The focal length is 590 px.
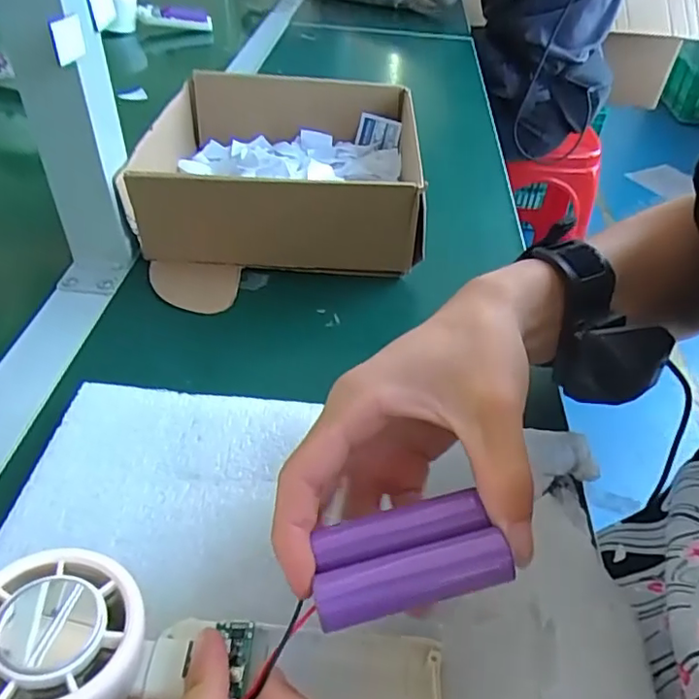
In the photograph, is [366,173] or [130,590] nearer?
[130,590]

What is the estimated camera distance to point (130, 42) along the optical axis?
2.930 feet

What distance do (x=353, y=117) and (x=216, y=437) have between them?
368 millimetres

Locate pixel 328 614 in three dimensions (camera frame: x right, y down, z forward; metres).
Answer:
(-0.007, 0.085, 0.189)

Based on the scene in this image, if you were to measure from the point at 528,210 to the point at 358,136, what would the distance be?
1.427 meters

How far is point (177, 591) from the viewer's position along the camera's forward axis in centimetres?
24.7

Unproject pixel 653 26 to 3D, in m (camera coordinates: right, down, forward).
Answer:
(0.736, -0.780, 1.418)

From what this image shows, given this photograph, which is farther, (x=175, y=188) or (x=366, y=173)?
(x=366, y=173)

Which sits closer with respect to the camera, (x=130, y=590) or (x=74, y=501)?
(x=130, y=590)

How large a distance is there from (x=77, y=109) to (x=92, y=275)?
0.377 ft

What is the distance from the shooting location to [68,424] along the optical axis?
1.014ft

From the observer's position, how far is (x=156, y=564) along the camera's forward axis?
25.7cm

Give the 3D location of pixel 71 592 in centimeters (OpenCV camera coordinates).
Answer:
(-9.2, 8.1, 19.4)

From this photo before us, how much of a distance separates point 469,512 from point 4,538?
0.206 metres

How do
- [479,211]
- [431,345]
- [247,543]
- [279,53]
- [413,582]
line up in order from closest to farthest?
[413,582] < [431,345] < [247,543] < [279,53] < [479,211]

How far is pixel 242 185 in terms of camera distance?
1.277 ft

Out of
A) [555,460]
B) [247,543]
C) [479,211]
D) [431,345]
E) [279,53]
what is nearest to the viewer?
[431,345]

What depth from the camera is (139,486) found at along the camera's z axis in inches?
11.25

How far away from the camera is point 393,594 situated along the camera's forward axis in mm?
192

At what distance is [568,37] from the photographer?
115.0cm

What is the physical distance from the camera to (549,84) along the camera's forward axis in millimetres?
1190

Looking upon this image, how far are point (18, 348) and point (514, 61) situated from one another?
1.128m

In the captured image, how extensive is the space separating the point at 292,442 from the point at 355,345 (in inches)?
4.94
